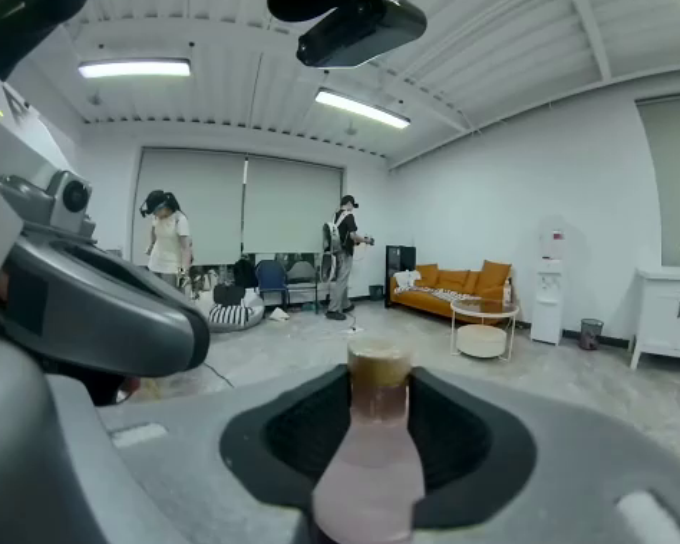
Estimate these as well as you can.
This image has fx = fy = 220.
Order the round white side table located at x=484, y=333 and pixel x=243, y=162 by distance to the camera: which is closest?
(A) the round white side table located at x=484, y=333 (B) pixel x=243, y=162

(A)

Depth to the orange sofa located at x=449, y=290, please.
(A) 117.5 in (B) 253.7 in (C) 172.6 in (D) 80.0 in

(A)

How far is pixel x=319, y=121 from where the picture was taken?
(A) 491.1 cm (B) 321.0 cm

(B)

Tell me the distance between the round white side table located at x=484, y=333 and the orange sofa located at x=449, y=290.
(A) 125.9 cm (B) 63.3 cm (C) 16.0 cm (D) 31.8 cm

(A)

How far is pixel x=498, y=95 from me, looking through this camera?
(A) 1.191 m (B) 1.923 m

(B)

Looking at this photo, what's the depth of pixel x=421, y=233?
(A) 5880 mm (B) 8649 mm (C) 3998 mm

(C)

